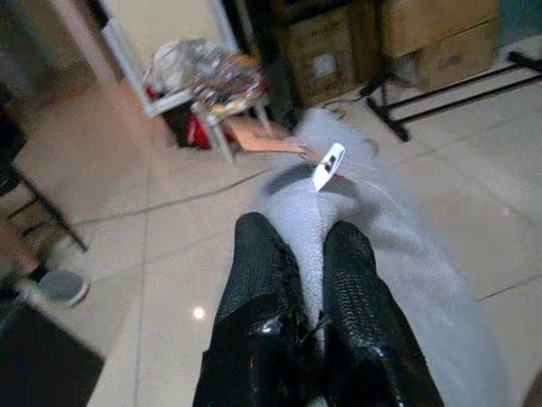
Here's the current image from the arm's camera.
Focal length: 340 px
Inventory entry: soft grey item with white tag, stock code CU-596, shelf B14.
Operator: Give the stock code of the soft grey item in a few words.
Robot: CU-596
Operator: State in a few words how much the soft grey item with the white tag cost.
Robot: Can't tell from the photo.
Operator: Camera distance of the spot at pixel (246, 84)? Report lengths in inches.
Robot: approx. 51.1 inches
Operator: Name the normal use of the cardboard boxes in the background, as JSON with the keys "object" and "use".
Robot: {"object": "cardboard boxes", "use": "storing or shipping goods"}
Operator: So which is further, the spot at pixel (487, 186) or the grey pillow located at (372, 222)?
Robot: the spot at pixel (487, 186)
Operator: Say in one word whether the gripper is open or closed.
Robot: Closed
